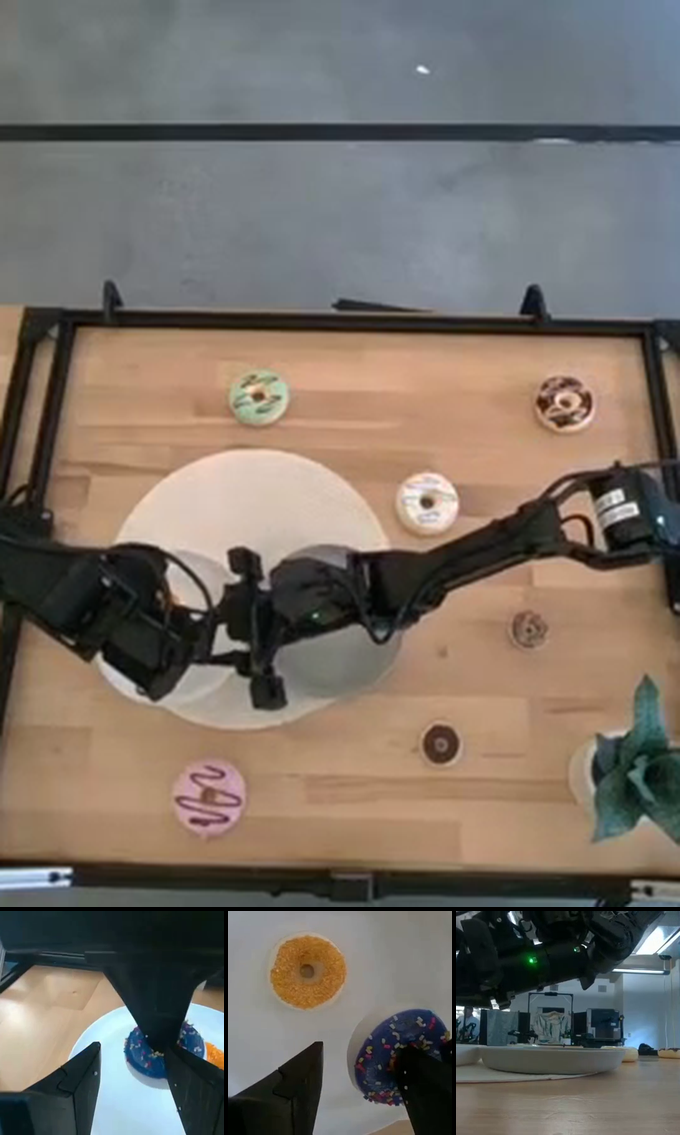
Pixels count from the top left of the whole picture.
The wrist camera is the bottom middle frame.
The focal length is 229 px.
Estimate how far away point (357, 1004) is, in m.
0.166
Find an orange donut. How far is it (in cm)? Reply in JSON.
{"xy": [307, 971], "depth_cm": 13.5}
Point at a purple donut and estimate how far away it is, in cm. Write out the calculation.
Position in the image: (409, 1033)
Edge pixels: (363, 1094), (434, 1014)
Span in the image = √((434 - 363)² + (1094 - 1014)²) = 107 px
Physical span ≈ 4.5 cm
Depth = focal length × physical span / span in the image = 229 × 4.5 / 107 = 9.6 cm
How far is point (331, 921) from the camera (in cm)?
15.2
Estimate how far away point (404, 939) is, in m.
0.161
